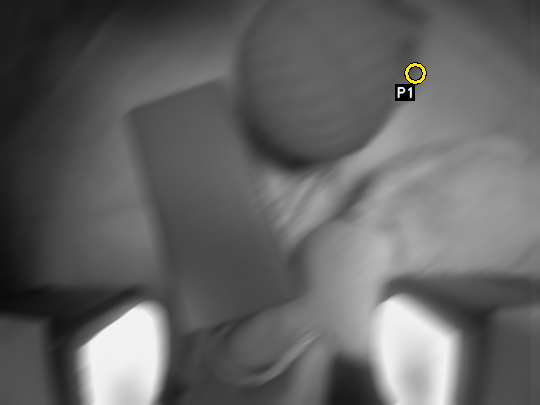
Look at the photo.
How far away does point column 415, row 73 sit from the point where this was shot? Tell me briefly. Its depth is about 9.9 cm.
